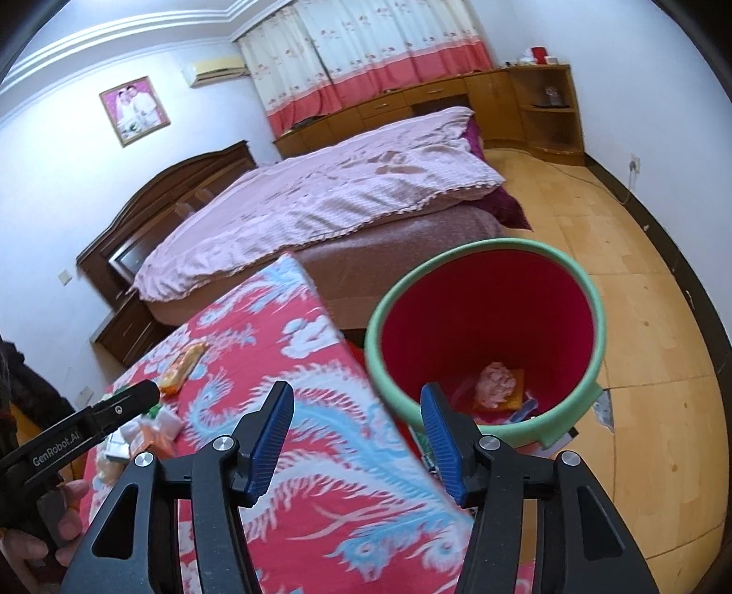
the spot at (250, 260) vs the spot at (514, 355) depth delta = 48.4 centimeters
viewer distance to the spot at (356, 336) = 89.5 centimeters
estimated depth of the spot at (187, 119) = 195.2 centimeters
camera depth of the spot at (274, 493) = 17.3 centimeters
